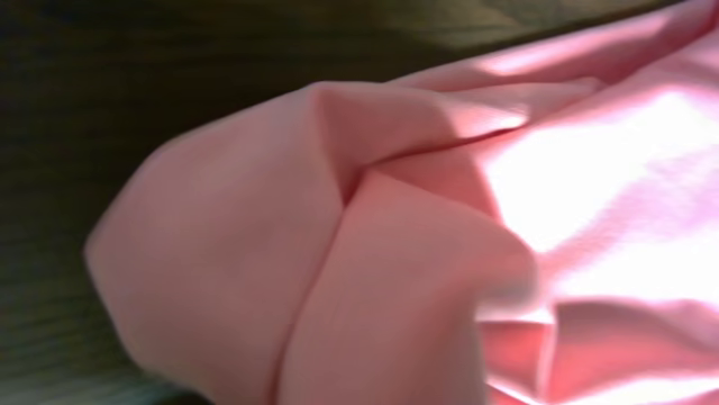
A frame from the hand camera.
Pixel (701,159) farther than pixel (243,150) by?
2.2 in
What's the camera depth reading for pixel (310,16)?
2.7 in
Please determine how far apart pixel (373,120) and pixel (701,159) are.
4.9 in
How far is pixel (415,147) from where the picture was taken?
3.2 in
